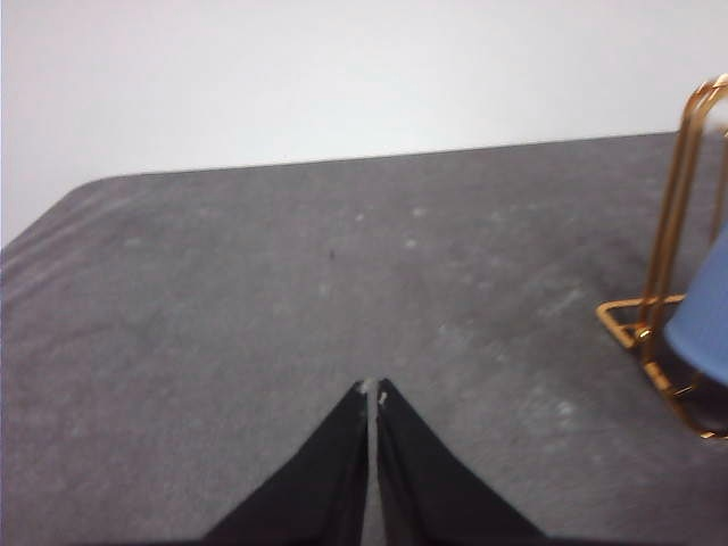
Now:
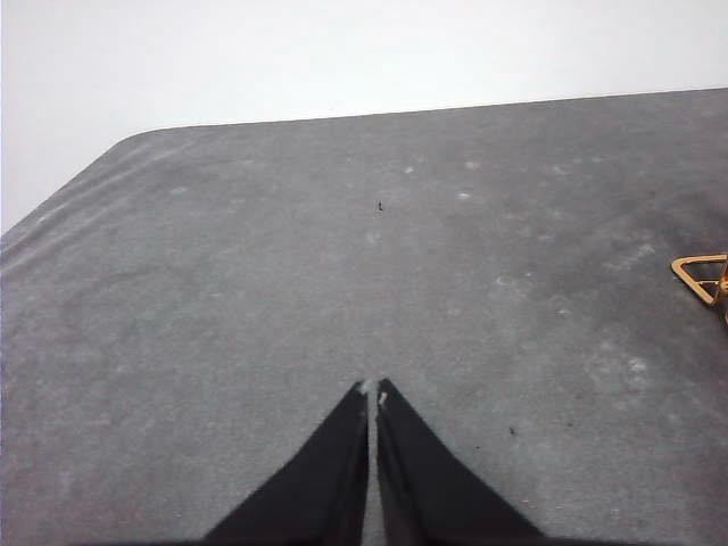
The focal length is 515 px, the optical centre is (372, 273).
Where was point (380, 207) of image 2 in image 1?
[332, 256]
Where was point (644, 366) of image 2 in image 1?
[571, 410]
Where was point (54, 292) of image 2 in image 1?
[6, 353]
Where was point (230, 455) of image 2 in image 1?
[185, 517]
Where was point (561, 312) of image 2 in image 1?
[498, 358]
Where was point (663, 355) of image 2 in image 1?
[588, 398]
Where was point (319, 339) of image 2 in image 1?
[272, 394]
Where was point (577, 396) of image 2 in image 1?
[511, 441]
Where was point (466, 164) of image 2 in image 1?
[413, 211]
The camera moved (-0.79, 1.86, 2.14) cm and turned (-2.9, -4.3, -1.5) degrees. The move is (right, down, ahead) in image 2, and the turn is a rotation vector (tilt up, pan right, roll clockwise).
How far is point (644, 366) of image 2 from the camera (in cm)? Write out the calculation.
In image 1: (571, 410)
Lens distortion: small
With the camera's turn undone = (571, 410) rotated by (2.9, 4.3, 1.5) degrees = (611, 392)
Shift in x = 611 - 644 = -33 px
Pixels from centre = 611 - 372 = 239 px
Depth = (focal length * move right - pixels from centre * move ahead) / shift = (515 * (-0.79) - 239 * 2.14) / (-33) = (-406.85 - 511.46) / (-33) = -918.31 / (-33) = 27.8 cm
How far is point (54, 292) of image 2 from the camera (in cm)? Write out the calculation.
In image 1: (6, 353)
Lens distortion: small
With the camera's turn undone = (6, 353) rotated by (2.9, 4.3, 1.5) degrees = (62, 315)
Shift in y = 315 - 292 = 23 px
Pixels from centre = 315 - 273 = 42 px
Depth = (focal length * move down - pixels from centre * move ahead) / shift = (515 * 1.86 - 42 * 2.14) / 23 = (957.9 - 89.88) / 23 = 868.02 / 23 = 37.7 cm
